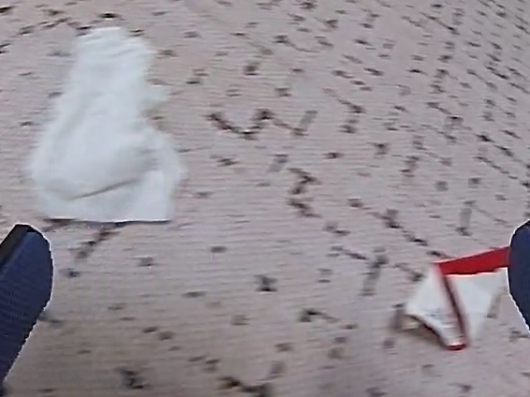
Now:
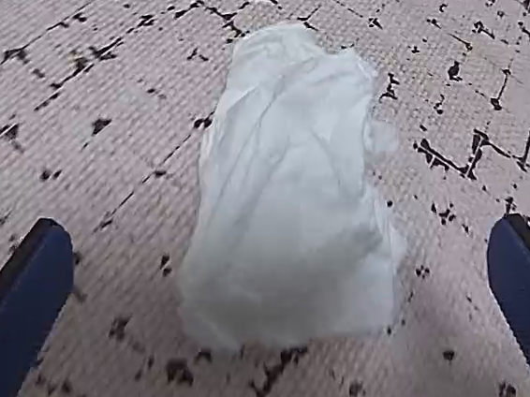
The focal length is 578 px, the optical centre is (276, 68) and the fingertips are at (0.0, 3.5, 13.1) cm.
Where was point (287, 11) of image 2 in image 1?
[126, 26]
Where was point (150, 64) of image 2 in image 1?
[26, 57]
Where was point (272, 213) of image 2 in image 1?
[81, 135]
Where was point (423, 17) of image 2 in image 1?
[233, 31]
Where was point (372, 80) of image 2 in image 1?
[154, 57]
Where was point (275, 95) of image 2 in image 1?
[87, 64]
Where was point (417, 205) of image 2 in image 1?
[203, 153]
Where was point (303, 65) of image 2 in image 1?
[108, 45]
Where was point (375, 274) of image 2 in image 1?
[154, 183]
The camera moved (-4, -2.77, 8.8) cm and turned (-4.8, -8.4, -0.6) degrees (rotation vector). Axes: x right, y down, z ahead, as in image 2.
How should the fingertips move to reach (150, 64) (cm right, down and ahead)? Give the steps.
Match in image 1: (26, 57)
Lens distortion: noticeable, but triangulation still works here
With the camera's turn undone = (26, 57) rotated by (4.8, 8.4, 0.6) degrees = (121, 8)
Shift in y = 8 - 64 = -56 px
Pixels from centre = 8 - 68 = -60 px
Depth = (focal length * move down - pixels from centre * move ahead) / shift = (578 * (-2.77) - (-60) * 8.8) / (-56) = (-1601.06 - (-528)) / (-56) = -1073.06 / (-56) = 19.2 cm
Right of the camera = (x - centre x) * depth / focal length = (150 - 276) * 19.2 / 578 = -4.2 cm
Down from the camera = (y - centre y) * depth / focal length = (64 - 68) * 19.2 / 578 = -0.1 cm
Offset = (right, down, depth) - fingertips = (-4.2, -0.1, 19.2) - (0.0, 3.5, 13.1) = (-4.2, -3.6, 6.1) cm
Would closing now pinch that exact spot? no
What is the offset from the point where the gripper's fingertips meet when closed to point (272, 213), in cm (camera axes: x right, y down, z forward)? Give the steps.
Match in image 1: (81, 135)
Lens distortion: small
With the camera's turn undone = (81, 135) rotated by (4.8, 8.4, 0.6) degrees = (172, 83)
Shift in y = 83 - 213 = -130 px
Pixels from centre = 83 - 68 = 15 px
Depth = (focal length * move down - pixels from centre * move ahead) / shift = (578 * (-2.77) - 15 * 8.8) / (-130) = (-1601.06 - 132) / (-130) = -1733.06 / (-130) = 13.3 cm
Right of the camera = (x - centre x) * depth / focal length = (272 - 276) * 13.3 / 578 = -0.1 cm
Down from the camera = (y - centre y) * depth / focal length = (213 - 68) * 13.3 / 578 = 3.3 cm
Offset = (right, down, depth) - fingertips = (-0.1, 3.3, 13.3) - (0.0, 3.5, 13.1) = (-0.1, -0.2, 0.2) cm
Would closing now pinch that exact spot? yes
